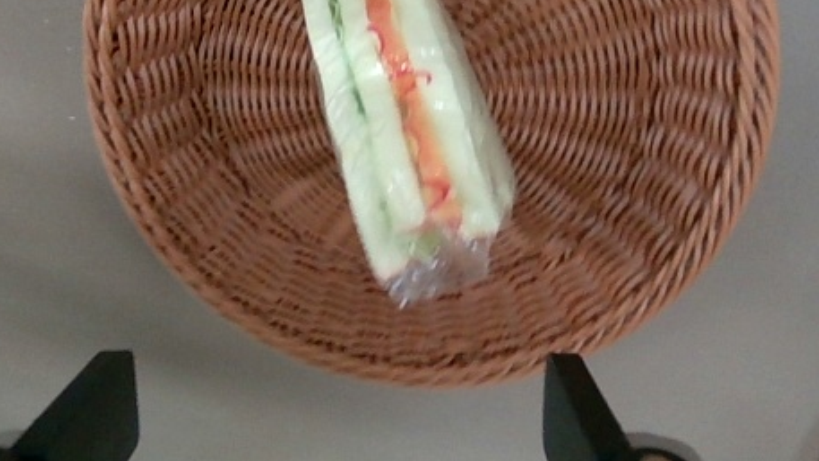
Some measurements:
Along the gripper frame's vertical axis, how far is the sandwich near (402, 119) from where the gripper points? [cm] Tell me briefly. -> Go 4.5 centimeters up.
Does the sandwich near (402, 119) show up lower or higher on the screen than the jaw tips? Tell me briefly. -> The sandwich near (402, 119) is higher in the shot.
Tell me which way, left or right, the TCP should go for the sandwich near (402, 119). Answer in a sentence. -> Compared with the jaws, the sandwich near (402, 119) is off to the right.
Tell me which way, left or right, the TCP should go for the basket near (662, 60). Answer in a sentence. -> Compared with the jaws, the basket near (662, 60) is off to the right.
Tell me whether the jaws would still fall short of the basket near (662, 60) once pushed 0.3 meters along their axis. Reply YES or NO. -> NO
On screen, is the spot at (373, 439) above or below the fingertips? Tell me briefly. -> The spot at (373, 439) appears below the fingertips in the picture.
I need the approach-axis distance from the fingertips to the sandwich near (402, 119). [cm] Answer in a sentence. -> The remaining forward travel before the fingers are even with the sandwich near (402, 119) is 9.1 centimeters.
